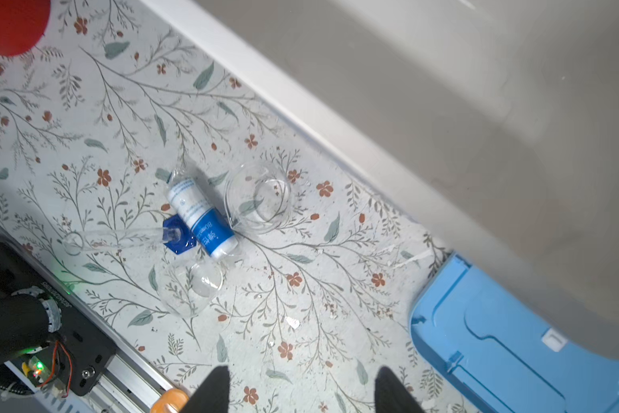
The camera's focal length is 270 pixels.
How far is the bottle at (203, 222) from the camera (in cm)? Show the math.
Physical span ≈ 10.9 cm
Endpoints: (174, 168), (222, 256)
Apparent span = √((222 − 174)² + (256 − 168)²) = 100 px
Distance = focal length × physical span ÷ apparent span = 270 × 10.9 ÷ 100 = 29.4 cm
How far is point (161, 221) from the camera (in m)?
0.306
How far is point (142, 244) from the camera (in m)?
0.309
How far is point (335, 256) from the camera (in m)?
0.284
